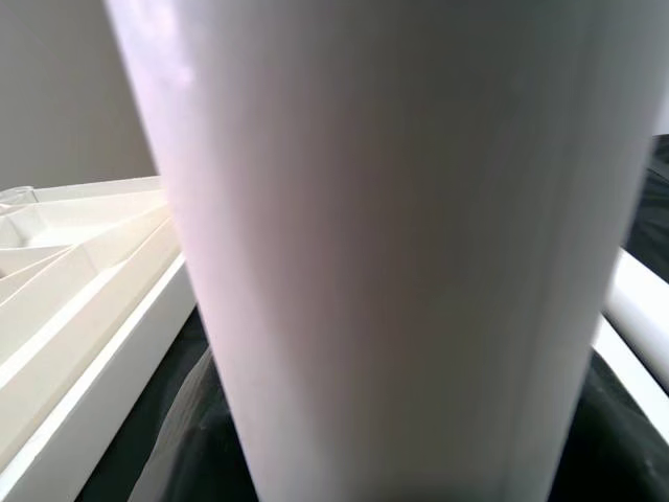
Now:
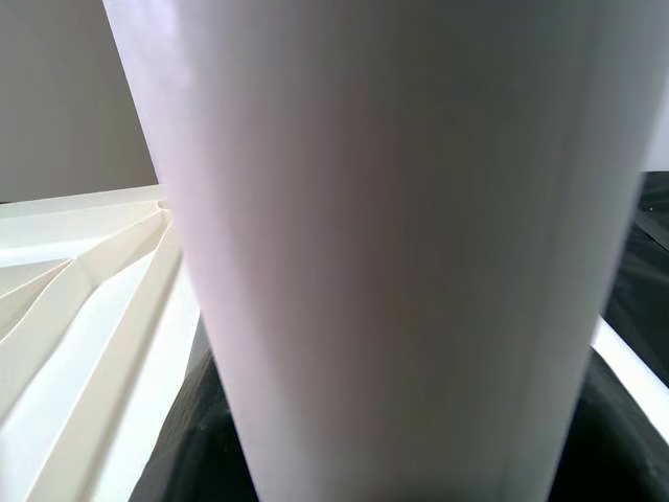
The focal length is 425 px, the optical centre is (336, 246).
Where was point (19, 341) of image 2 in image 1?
[19, 326]
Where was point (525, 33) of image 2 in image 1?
on the gripper
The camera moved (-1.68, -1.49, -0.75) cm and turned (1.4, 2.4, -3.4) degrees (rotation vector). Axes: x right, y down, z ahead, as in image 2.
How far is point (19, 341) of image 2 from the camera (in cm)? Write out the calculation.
Same point in image 1: (19, 326)
Lens distortion: small
With the camera's turn undone = (19, 326) rotated by (-1.4, -2.4, 3.4) degrees = (-16, 319)
Disparity in x = -16 - 19 = -35 px
Pixels from centre = -16 - 336 = -352 px
Depth = (focal length * move right - pixels from centre * move ahead) / disparity = (425 * (-1.68) - (-352) * (-0.75)) / (-35) = (-714 - 264) / (-35) = -978 / (-35) = 27.9 cm
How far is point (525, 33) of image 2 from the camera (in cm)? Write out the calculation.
Same point in image 1: it moves with the camera, so can't triangulate
Estimated depth ≈ 3.9 cm
